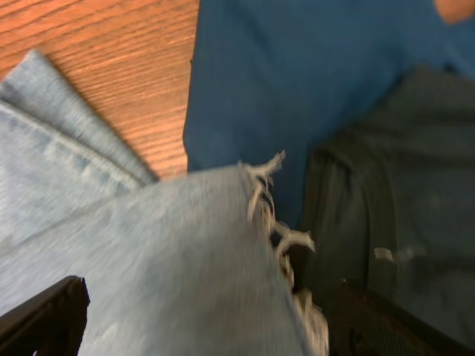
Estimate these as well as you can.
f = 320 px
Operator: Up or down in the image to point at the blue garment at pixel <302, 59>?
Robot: Up
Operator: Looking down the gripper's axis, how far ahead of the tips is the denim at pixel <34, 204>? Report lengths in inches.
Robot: 4.6 in
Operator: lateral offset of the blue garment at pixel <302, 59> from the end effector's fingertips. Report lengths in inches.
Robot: 2.2 in to the right
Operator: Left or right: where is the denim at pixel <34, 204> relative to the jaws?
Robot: Left
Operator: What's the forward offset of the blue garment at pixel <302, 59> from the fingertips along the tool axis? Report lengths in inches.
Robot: 5.2 in
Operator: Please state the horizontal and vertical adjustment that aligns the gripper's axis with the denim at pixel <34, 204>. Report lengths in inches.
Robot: 4.7 in to the left; 1.4 in down
